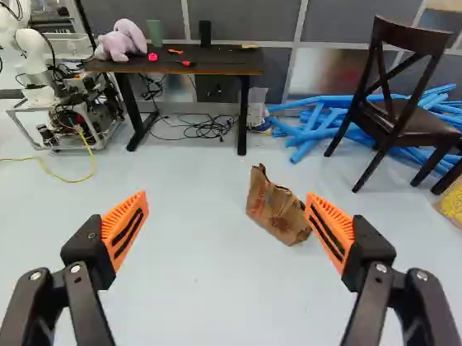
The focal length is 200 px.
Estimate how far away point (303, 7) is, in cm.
138.6
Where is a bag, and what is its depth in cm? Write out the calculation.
Position in the image: (273, 207)
Opposite edges: (249, 184), (306, 238)
Apparent span = sqrt((306 - 249)^2 + (238 - 184)^2) = 79 px
Physical span: about 37.9 cm
Depth = focal length * physical span / apparent span = 200 * 37.9 / 79 = 95.9 cm
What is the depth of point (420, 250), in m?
0.992
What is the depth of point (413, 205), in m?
1.204
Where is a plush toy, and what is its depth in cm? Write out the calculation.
Position in the image: (121, 40)
Opposite edges: (120, 19), (120, 62)
Apparent span = 62 - 19 = 43 px
Physical span: about 26.9 cm
Depth = focal length * physical span / apparent span = 200 * 26.9 / 43 = 125.1 cm
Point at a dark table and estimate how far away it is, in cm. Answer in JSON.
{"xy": [240, 58], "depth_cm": 129.6}
